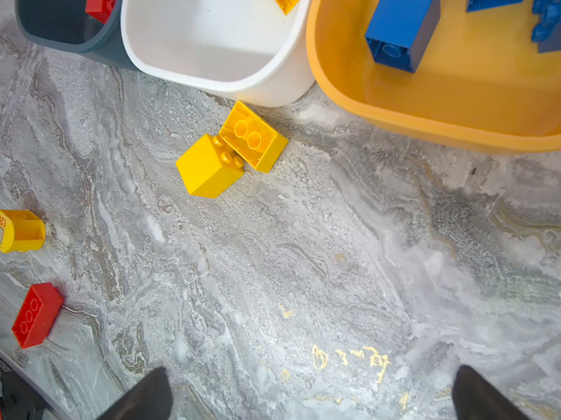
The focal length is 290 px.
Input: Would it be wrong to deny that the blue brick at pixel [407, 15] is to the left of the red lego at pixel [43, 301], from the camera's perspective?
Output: No.
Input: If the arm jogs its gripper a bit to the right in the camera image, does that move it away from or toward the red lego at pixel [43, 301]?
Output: Away from.
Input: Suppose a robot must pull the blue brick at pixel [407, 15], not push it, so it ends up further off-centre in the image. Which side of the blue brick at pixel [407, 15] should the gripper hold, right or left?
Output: Right.
